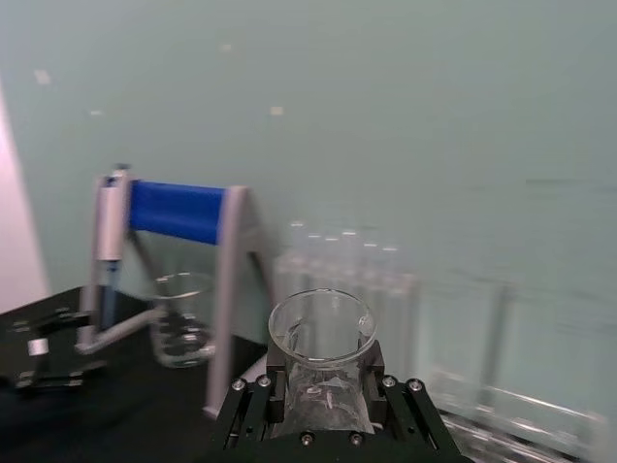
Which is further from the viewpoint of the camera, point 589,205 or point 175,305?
point 175,305

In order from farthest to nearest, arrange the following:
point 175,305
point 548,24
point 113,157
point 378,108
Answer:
1. point 113,157
2. point 175,305
3. point 378,108
4. point 548,24

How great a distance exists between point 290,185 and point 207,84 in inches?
7.60

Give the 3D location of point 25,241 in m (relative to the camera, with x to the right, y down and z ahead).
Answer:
(-0.736, 0.025, 0.981)

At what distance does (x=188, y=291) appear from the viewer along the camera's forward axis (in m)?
0.597

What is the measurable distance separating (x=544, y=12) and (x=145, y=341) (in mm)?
668

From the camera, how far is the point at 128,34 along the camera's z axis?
0.599 m

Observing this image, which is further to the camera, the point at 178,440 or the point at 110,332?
the point at 110,332

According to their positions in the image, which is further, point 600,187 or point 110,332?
point 110,332

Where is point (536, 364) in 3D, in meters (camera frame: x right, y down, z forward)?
(0.235, 0.137, 0.391)

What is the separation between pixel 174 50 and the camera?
55.5 cm

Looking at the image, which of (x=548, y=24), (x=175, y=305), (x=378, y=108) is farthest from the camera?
(x=175, y=305)

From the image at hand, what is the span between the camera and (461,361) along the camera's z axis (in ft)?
1.431

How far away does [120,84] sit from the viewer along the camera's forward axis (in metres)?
0.642

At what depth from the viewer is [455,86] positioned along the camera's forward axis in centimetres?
36.6

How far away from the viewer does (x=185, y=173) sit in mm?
612

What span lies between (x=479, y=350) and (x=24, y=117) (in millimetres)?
1020

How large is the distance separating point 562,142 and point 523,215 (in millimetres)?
72

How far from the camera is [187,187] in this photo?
1.600 feet

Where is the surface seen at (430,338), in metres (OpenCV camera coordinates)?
(0.144, 0.126, 0.450)

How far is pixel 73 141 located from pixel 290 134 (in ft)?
1.774

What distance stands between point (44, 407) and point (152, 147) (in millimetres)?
405

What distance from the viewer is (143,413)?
46.6 cm
